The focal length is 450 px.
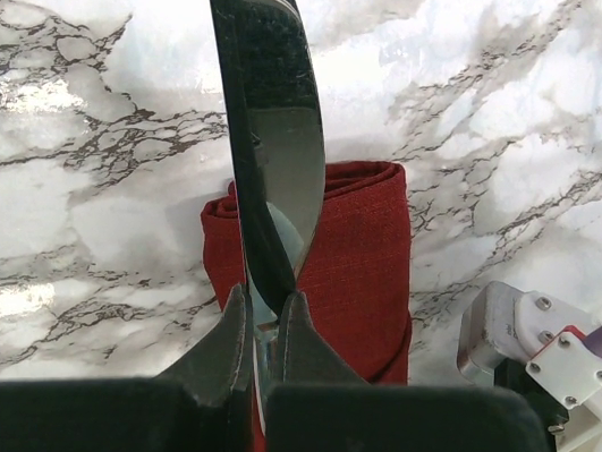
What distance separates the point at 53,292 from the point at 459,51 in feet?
0.70

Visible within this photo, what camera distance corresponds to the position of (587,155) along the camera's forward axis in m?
0.27

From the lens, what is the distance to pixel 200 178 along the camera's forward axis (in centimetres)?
19.0

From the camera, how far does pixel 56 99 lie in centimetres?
16.4

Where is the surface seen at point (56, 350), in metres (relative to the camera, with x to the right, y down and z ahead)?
(-0.106, 0.054, 0.187)

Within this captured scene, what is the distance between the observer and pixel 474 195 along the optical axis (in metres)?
0.24

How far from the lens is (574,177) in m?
0.27

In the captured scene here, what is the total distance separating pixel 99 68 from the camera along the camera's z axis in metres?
0.17

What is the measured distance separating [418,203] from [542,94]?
0.09 m

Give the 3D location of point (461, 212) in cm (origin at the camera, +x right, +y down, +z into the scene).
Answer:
(8.8, -0.7, 24.4)

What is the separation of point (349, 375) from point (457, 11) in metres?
0.20

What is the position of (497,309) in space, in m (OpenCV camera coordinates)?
(0.077, 0.033, 0.174)

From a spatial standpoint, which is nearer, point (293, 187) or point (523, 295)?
point (293, 187)

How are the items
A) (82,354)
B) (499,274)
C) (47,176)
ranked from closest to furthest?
(47,176) < (82,354) < (499,274)

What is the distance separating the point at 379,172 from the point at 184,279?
10.2cm

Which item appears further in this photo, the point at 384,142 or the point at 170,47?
the point at 384,142

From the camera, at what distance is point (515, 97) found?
0.776ft

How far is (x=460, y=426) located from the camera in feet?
0.10

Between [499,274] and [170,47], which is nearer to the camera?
[170,47]

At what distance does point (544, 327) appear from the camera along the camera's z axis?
16.7 cm

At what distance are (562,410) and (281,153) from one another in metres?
0.13

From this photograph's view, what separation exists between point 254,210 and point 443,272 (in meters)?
0.17

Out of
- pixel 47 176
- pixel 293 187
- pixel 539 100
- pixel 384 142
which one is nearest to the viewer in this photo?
pixel 293 187
